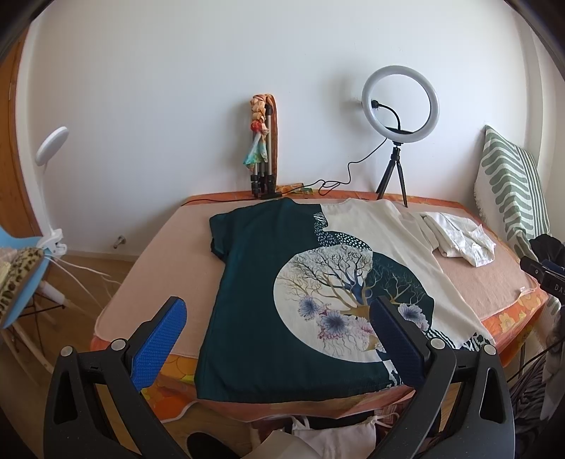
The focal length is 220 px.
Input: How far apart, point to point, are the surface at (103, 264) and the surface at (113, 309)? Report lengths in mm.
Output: Approx. 871 millimeters.
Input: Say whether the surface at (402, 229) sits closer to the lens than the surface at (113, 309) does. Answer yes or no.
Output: No.
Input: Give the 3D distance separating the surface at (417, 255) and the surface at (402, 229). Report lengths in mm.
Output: Approx. 95 millimeters.
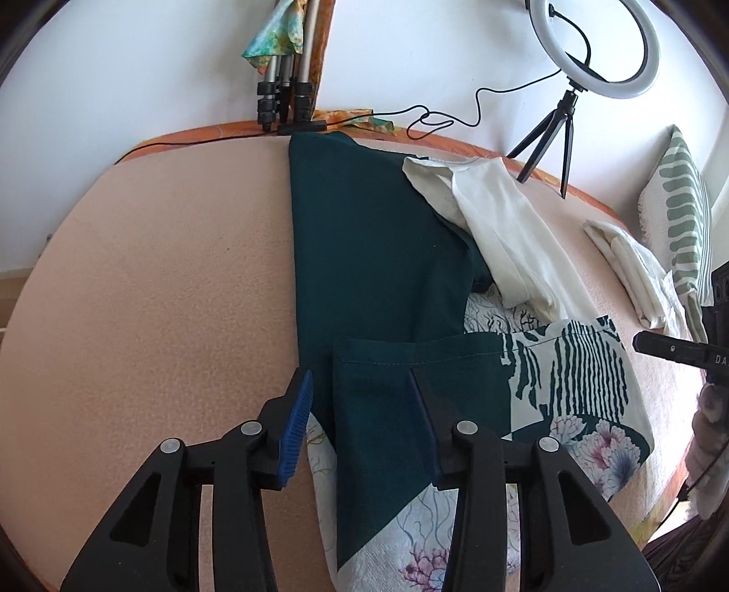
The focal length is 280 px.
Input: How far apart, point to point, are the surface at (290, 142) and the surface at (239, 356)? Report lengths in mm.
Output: Approx. 258 millimeters.
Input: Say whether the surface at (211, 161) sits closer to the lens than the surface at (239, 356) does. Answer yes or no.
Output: No.
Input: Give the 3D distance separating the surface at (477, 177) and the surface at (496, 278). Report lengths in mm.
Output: Approx. 200 millimeters.
